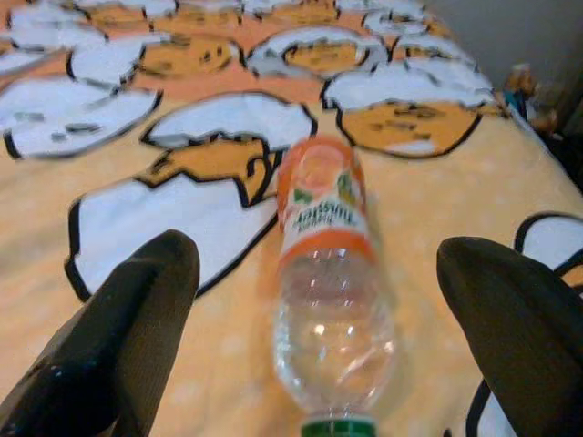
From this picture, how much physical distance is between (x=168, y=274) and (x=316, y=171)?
0.15 meters

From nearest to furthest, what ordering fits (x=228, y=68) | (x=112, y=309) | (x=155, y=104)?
1. (x=112, y=309)
2. (x=155, y=104)
3. (x=228, y=68)

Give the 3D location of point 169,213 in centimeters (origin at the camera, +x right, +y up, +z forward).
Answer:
(-8.1, 0.3, 24.3)

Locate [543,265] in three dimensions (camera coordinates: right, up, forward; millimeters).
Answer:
(52, -10, 77)

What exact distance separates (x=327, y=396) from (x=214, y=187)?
0.16m

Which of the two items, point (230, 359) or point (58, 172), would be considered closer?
point (230, 359)

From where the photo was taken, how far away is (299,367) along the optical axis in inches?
6.63

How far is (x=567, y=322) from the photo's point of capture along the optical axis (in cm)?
6.2

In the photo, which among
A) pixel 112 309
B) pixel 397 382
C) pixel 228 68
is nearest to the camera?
pixel 112 309

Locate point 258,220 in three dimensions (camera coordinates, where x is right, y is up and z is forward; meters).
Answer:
(-0.023, -0.002, 0.242)

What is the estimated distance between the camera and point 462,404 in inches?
6.63

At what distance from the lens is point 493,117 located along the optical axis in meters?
0.37

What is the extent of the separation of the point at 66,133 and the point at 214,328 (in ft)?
0.80

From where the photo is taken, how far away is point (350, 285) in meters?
0.18

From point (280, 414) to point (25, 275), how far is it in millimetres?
159

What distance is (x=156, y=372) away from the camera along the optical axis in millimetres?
71

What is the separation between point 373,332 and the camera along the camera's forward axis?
18.2 centimetres

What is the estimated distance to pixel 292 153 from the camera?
0.25m

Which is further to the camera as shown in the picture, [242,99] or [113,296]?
[242,99]

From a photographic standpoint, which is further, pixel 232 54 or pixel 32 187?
pixel 232 54

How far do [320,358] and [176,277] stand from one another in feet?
0.35

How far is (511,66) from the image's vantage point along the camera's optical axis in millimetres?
1080

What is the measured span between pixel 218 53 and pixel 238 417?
454mm
